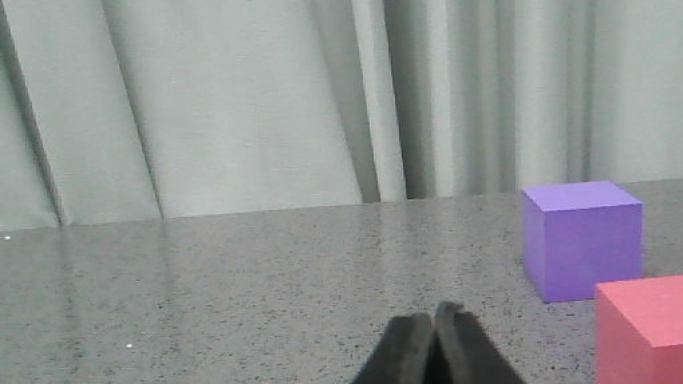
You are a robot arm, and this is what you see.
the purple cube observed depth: 39.6 cm
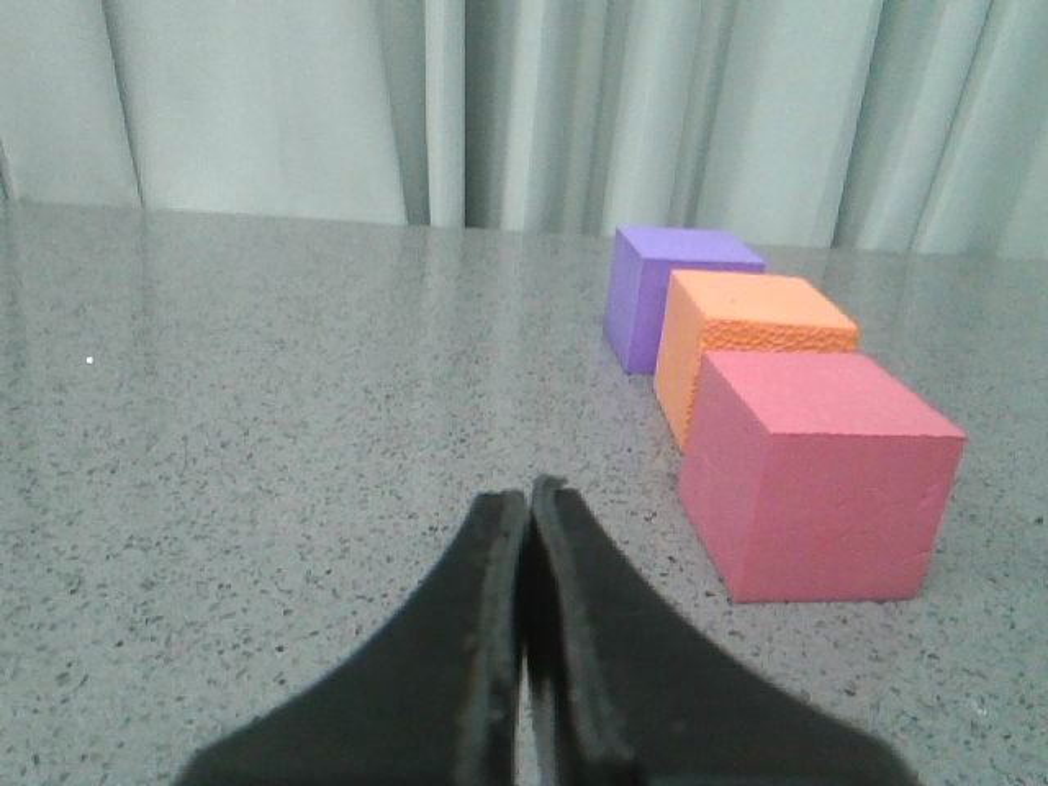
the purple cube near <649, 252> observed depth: 38.5 cm
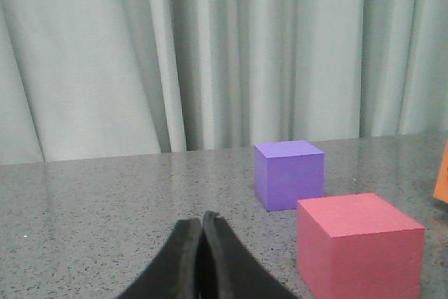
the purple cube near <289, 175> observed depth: 39.7 cm
